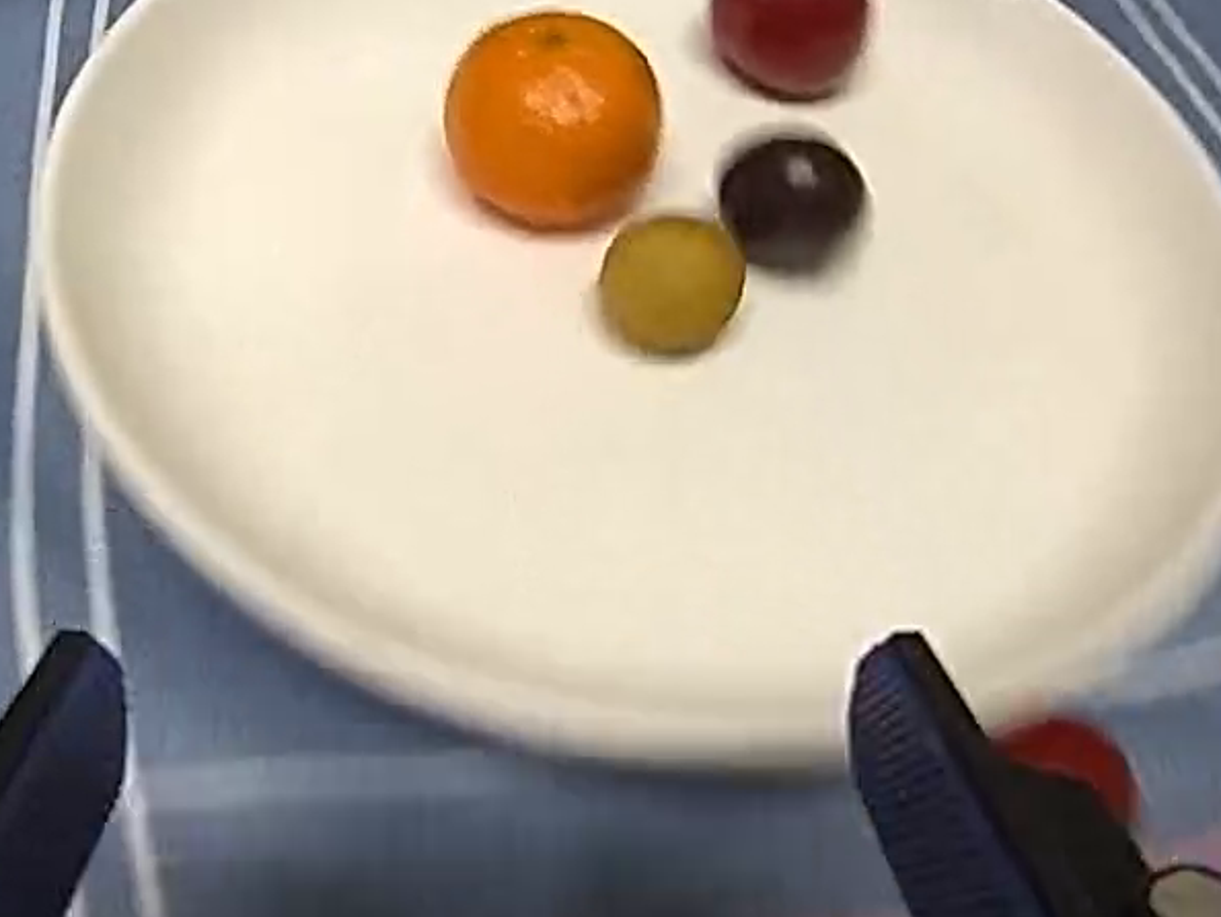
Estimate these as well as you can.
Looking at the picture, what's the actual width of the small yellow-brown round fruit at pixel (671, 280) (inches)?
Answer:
That'd be about 1 in.
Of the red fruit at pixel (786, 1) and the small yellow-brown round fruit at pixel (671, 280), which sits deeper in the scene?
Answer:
Looks like the red fruit.
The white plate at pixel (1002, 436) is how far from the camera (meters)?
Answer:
0.24 m.
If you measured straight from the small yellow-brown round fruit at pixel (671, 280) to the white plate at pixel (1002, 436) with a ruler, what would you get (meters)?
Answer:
Around 0.08 m, point to point.
